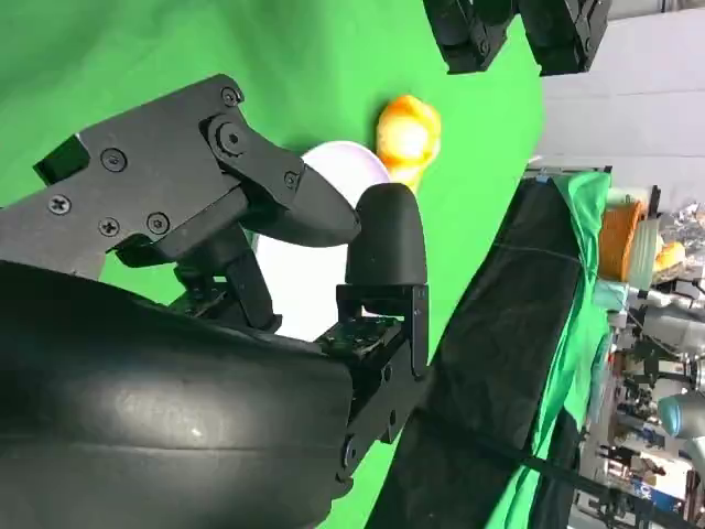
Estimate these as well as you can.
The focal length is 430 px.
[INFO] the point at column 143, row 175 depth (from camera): 7 centimetres
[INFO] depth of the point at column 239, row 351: 6 centimetres
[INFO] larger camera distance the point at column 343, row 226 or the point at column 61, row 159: the point at column 343, row 226
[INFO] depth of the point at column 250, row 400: 6 centimetres
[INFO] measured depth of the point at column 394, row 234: 13 centimetres
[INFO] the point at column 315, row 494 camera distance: 7 centimetres
